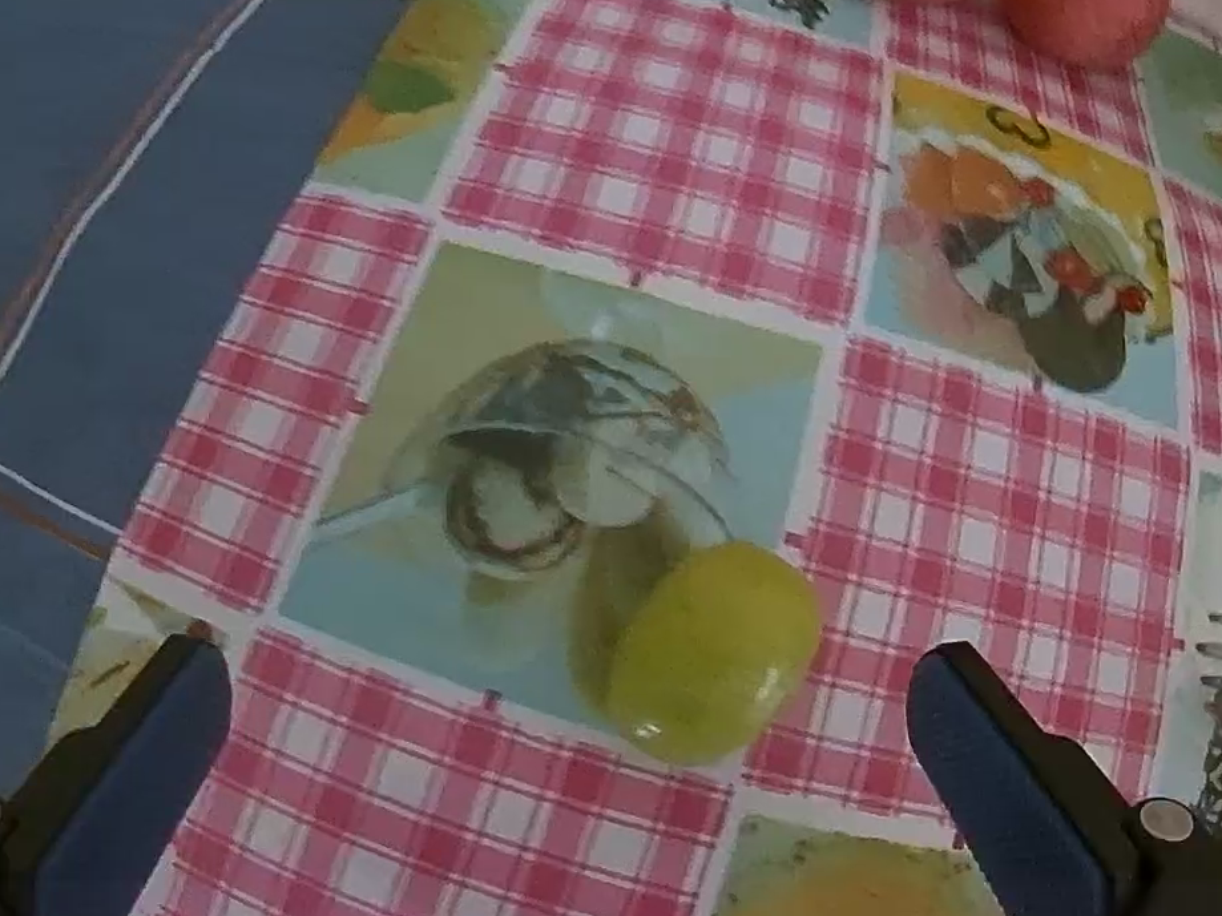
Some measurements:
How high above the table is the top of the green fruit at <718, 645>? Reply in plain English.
Its top is 3.0cm up.
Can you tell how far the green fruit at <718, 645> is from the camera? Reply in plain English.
Maybe 15.0cm.
